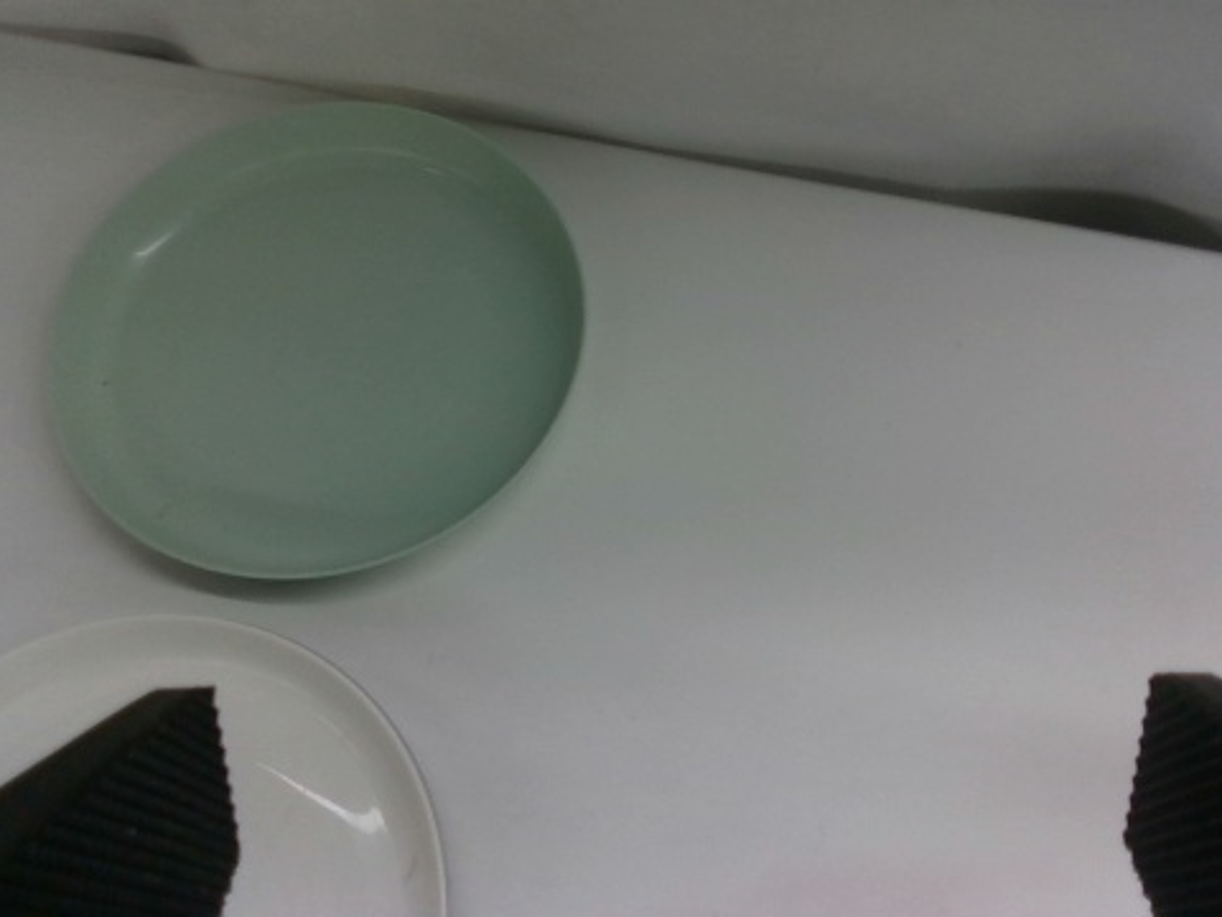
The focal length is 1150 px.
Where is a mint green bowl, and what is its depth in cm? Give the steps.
Position in the image: (316, 337)
Edges: (77, 483), (549, 199)
Size in pixels = √((549 − 77)² + (483 − 199)²) = 551 px
True size ≈ 20.0 cm
Distance from the camera = focal length × true size / size in pixels = 1150 × 20.0 / 551 = 41.7 cm
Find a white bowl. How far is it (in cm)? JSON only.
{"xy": [309, 757], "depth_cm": 37.4}
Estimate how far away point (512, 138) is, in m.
0.468
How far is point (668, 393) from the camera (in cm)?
41.9
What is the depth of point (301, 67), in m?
0.455
